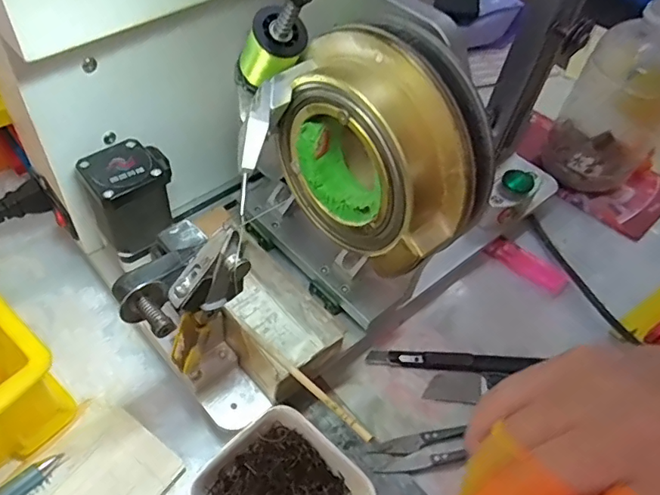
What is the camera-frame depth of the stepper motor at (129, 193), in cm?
33.5
